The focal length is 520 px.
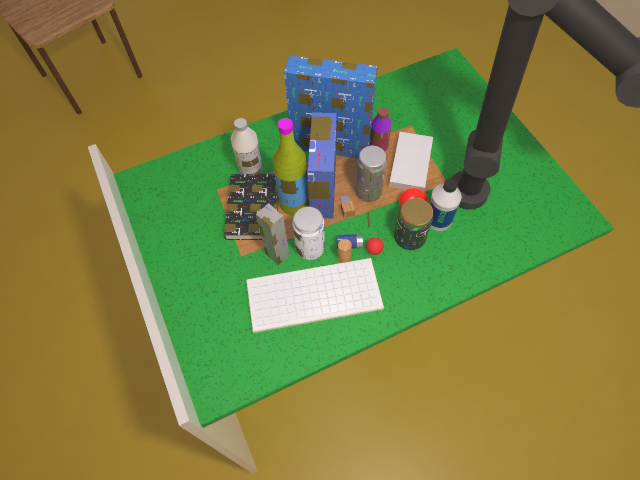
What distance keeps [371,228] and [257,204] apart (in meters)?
0.29

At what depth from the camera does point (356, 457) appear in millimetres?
1902

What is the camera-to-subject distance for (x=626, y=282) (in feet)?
7.27

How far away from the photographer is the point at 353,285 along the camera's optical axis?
1209 mm

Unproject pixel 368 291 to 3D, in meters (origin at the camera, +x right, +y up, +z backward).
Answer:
(0.112, -0.119, -1.202)

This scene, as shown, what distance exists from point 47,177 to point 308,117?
1802mm

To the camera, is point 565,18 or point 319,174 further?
point 319,174

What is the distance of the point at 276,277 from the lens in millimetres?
1220

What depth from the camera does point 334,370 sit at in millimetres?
2057

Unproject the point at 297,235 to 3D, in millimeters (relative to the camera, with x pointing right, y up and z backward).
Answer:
(-51, 10, -1168)

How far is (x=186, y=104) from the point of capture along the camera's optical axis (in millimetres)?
2752

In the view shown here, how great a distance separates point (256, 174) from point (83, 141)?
1689mm

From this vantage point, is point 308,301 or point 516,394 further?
point 516,394

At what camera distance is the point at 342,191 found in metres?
1.35

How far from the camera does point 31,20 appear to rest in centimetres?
240.4

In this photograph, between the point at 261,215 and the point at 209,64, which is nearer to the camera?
the point at 261,215

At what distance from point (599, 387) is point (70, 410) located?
6.707ft
